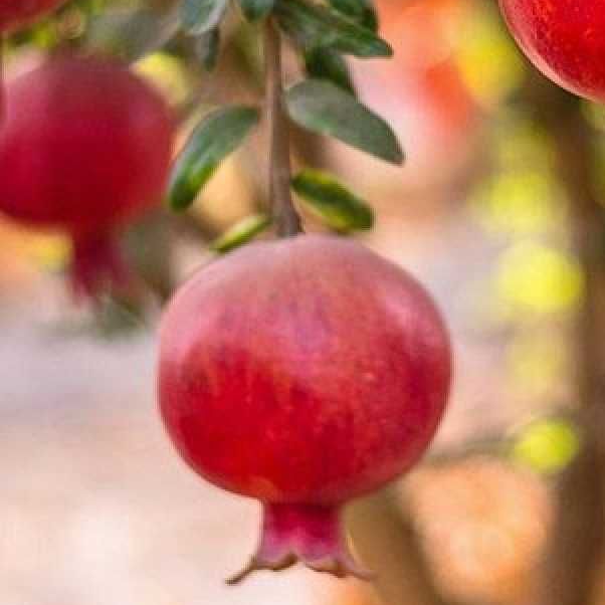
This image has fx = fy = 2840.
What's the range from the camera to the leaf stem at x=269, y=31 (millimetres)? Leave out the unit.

832

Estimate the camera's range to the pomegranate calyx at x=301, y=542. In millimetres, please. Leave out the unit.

806

